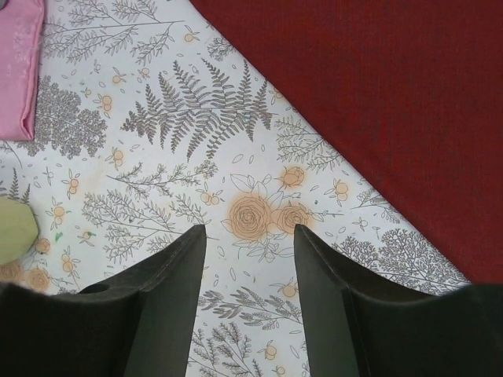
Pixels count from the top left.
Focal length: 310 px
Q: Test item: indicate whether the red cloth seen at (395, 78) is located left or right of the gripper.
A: The red cloth? right.
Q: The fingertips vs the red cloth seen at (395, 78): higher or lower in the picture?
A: In the picture, the fingertips appear lower than the red cloth seen at (395, 78).
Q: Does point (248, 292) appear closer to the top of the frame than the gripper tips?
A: No.
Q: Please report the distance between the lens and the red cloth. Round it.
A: The camera is 27 centimetres from the red cloth.
